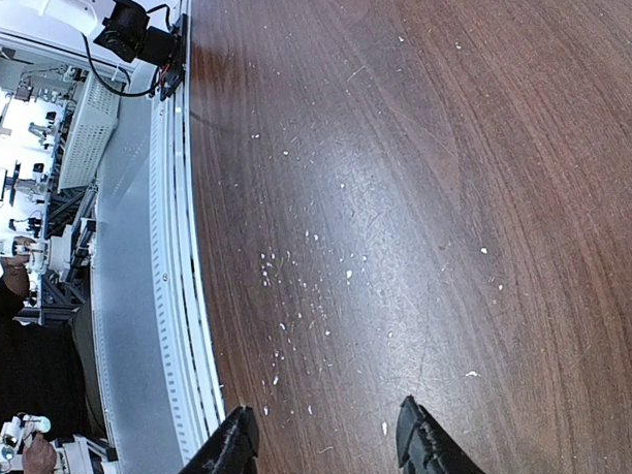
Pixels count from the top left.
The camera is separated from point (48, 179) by 110 in.
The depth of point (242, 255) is 12 in.
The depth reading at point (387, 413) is 8 in.
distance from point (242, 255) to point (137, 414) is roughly 15 in
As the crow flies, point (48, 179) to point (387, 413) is 152 in.
